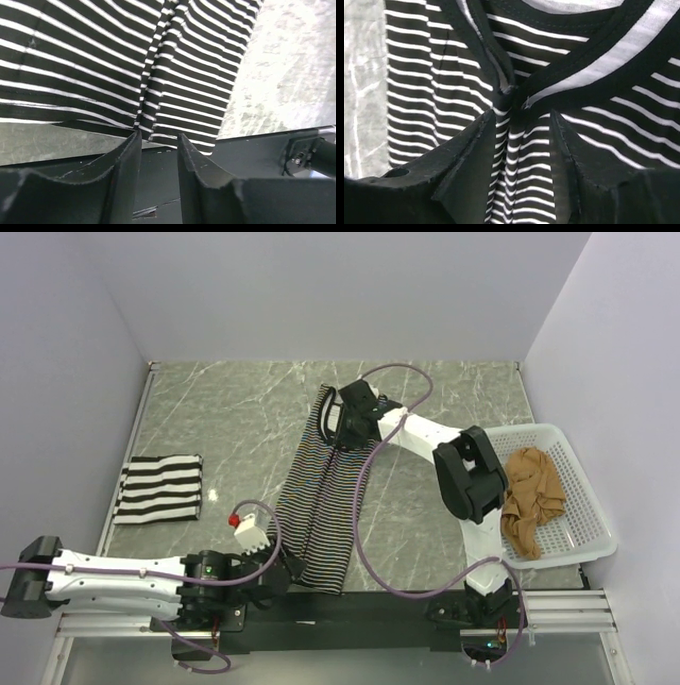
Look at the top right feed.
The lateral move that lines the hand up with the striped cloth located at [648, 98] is 6.4 centimeters to the right.
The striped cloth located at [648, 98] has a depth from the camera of 15.0 centimeters.
